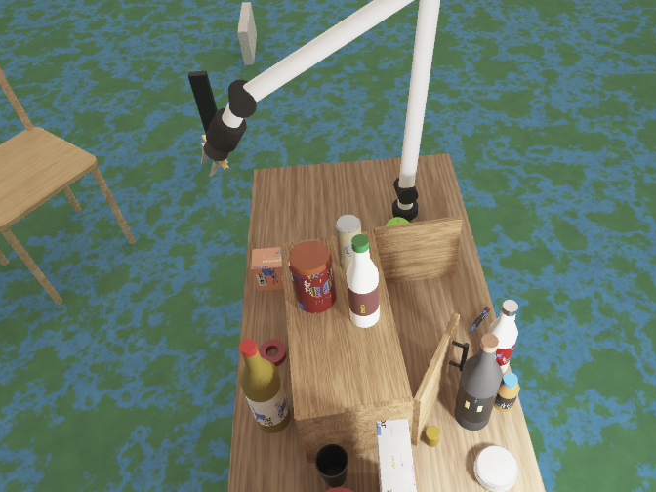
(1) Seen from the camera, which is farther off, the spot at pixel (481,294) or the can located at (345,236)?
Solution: the spot at pixel (481,294)
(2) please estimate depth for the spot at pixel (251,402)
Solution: 112.0 cm
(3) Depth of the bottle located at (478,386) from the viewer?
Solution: 103.9 cm
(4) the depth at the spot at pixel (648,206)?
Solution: 236.6 cm
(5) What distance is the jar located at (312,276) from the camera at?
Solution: 106.7 cm
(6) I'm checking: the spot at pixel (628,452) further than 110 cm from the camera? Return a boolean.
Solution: true
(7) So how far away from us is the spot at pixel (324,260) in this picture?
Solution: 107.0 cm
